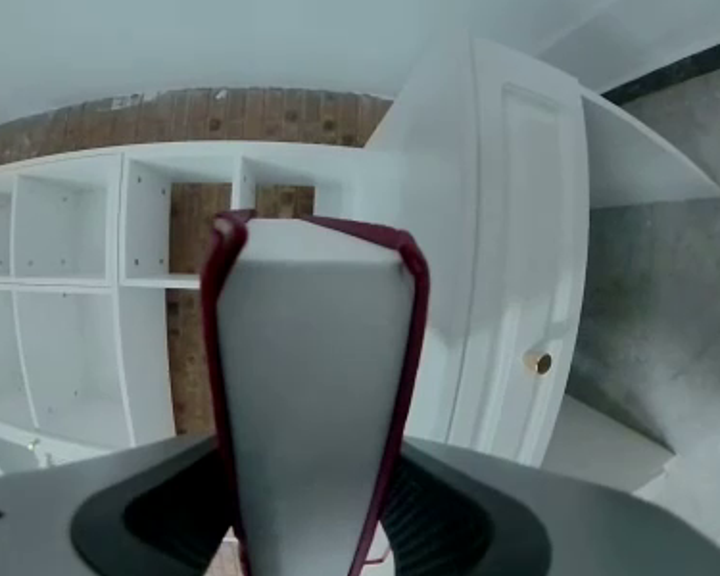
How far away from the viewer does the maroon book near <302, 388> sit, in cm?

5.7

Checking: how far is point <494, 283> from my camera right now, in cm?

21.7

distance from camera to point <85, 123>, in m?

0.645

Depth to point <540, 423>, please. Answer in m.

0.251

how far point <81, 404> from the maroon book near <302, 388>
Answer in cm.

107.4

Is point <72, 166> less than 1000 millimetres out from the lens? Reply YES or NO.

YES

